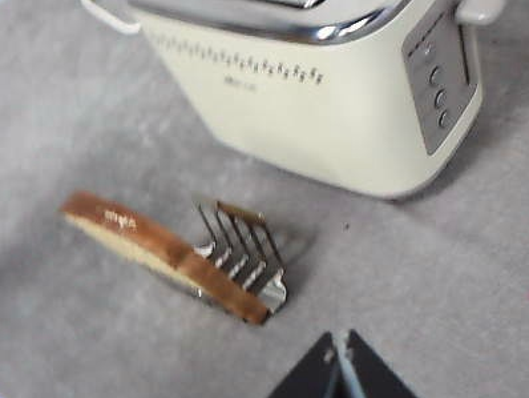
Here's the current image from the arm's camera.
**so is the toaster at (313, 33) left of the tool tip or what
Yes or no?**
Yes.

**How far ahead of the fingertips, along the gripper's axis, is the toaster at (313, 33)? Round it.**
About 27 cm.

